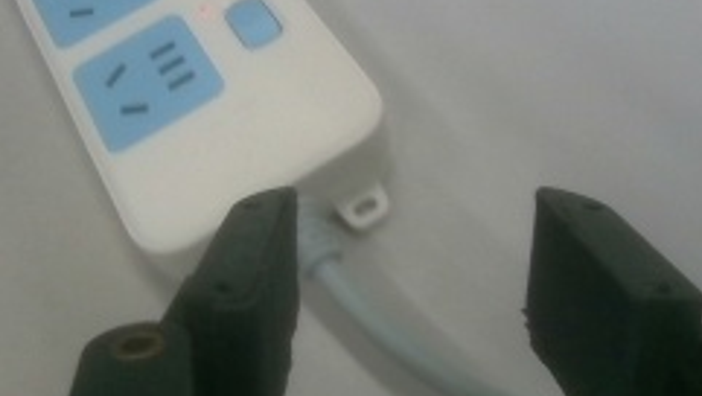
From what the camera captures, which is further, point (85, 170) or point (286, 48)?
point (85, 170)

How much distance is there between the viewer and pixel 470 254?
0.166 m

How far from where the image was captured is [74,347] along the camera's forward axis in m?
0.170

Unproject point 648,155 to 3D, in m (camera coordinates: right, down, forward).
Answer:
(0.081, -0.012, 0.171)

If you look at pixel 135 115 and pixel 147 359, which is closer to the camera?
pixel 147 359

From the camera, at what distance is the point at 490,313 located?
15.9cm

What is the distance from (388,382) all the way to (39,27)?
14.1 cm

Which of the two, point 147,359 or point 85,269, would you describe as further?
point 85,269

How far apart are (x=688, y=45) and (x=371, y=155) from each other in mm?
104

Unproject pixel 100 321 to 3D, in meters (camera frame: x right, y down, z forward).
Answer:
(-0.068, 0.034, 0.172)

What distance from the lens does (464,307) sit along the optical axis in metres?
0.161

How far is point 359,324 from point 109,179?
0.236 feet

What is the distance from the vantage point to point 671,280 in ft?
0.242

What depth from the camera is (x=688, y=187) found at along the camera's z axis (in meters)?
0.166

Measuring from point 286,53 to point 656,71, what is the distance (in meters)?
0.107

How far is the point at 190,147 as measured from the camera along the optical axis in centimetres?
15.8

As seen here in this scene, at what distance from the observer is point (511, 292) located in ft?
0.527

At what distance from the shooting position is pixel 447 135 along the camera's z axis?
0.599 feet

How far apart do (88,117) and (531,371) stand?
130 mm

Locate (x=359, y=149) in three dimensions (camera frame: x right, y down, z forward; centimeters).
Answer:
(0.2, -1.2, 15.6)

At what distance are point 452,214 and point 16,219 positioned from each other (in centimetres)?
12.9

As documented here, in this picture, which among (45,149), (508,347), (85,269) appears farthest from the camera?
(45,149)

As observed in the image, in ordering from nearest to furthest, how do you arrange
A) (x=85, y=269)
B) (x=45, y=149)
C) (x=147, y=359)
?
(x=147, y=359) < (x=85, y=269) < (x=45, y=149)
